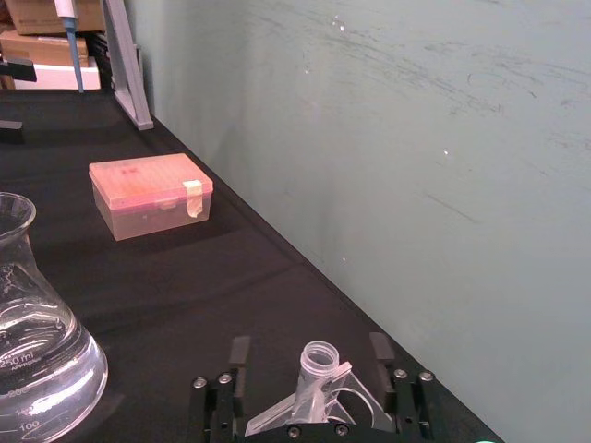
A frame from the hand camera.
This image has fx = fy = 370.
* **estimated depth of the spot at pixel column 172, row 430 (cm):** 25.2
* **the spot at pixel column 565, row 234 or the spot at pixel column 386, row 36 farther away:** spot at pixel column 386, row 36
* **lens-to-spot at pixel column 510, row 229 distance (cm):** 58.3
